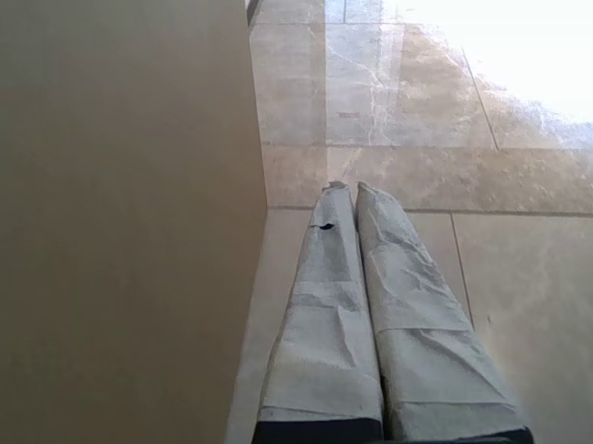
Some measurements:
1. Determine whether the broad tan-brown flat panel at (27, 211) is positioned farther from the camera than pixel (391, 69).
no
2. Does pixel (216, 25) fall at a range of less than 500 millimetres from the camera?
no
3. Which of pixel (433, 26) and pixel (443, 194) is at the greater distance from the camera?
pixel (433, 26)
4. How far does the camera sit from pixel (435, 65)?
about 1640 millimetres
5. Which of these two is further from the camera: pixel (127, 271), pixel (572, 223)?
pixel (572, 223)
